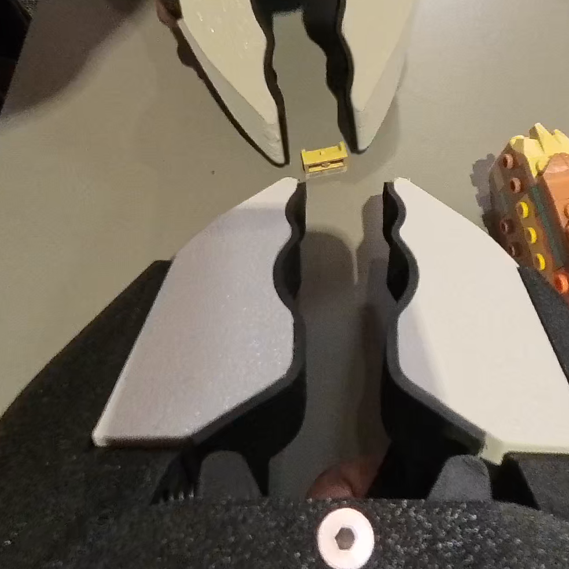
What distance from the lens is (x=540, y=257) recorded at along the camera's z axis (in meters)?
0.123

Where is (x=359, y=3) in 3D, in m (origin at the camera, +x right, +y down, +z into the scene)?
(0.023, -0.086, 0.128)

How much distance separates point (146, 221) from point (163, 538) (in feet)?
0.435

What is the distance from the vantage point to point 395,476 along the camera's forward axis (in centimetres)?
14.6

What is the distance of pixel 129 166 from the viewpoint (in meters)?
0.179

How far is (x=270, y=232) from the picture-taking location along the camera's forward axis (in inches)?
4.10

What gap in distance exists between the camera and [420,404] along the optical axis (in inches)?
2.77

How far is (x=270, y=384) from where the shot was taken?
0.244ft

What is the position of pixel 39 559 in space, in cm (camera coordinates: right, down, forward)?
(-2.6, 2.9, 6.1)

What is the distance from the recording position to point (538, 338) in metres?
0.077

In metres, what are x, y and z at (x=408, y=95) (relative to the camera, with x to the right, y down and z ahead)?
(0.050, -0.076, 0.171)

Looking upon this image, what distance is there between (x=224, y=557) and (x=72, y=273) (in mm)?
139

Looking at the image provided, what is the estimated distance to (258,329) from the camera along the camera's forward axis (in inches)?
3.27

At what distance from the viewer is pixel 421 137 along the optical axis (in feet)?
0.547
